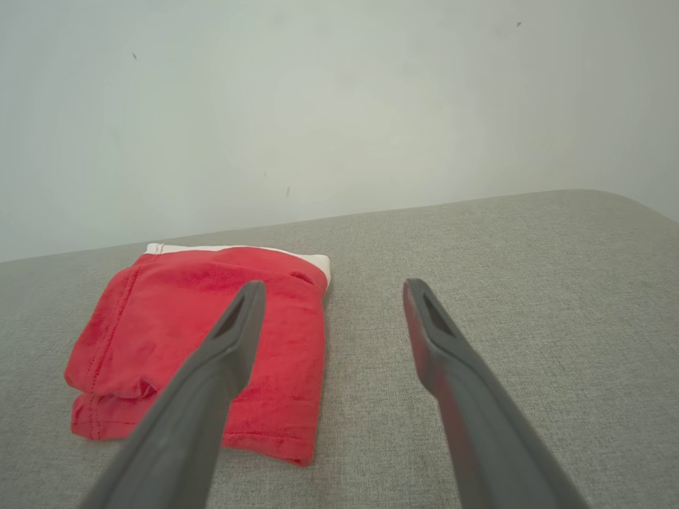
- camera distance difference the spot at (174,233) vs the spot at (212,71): 12 cm.
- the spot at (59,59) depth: 56 cm.
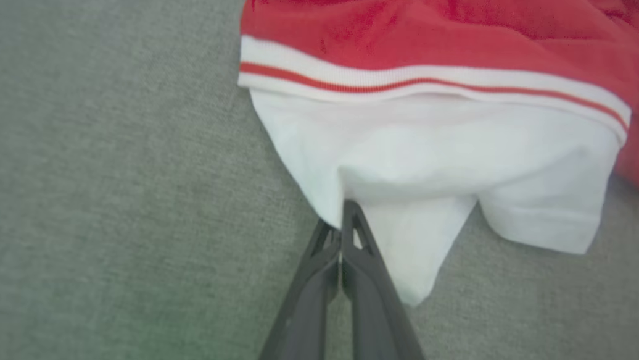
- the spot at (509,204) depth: 11 cm.
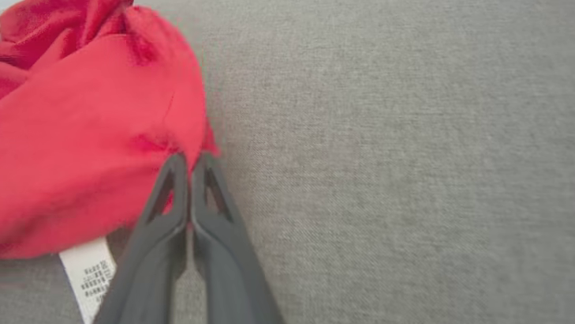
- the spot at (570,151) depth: 17 cm.
